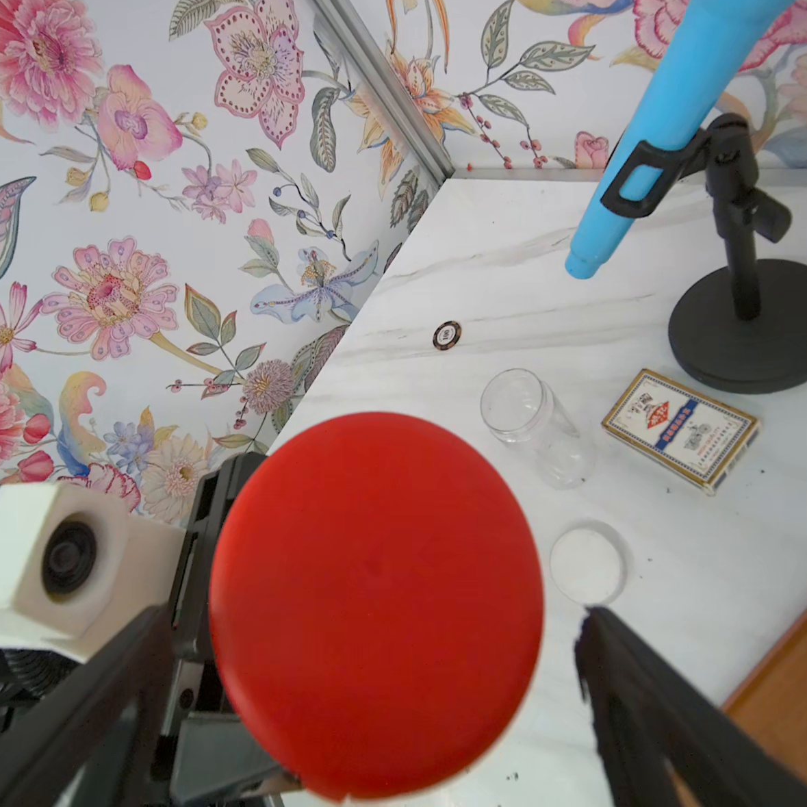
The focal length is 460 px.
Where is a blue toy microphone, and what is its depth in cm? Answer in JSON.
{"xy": [651, 127], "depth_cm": 25.1}
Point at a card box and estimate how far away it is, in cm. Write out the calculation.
Pixel: (679, 428)
Edge pixels: (658, 462), (700, 394)
Size in pixels = √((700 − 658)² + (462 − 394)²) = 80 px
Real size ≈ 6.0 cm
Distance = focal length × real size ÷ size in pixels = 460 × 6.0 ÷ 80 = 34.5 cm
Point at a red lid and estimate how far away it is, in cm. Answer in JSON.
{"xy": [374, 603], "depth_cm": 8.4}
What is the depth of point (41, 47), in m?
0.494
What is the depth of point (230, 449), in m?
0.768
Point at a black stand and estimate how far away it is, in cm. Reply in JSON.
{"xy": [758, 326], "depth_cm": 35.7}
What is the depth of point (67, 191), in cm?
54.5
